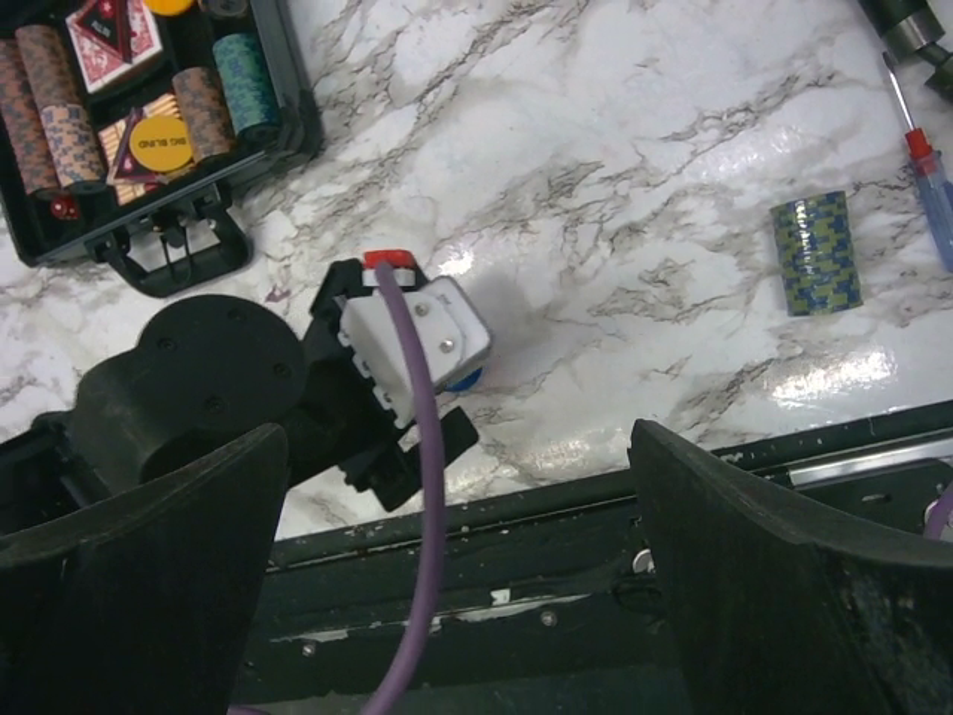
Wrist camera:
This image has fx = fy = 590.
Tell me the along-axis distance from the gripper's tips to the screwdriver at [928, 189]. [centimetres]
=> about 20.2 cm
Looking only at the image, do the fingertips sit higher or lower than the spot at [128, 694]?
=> higher
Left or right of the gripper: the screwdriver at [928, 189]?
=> right
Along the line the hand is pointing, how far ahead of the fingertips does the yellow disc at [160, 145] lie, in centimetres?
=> about 35.1 cm
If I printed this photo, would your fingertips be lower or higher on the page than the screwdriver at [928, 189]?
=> lower
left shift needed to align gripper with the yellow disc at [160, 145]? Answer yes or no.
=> yes
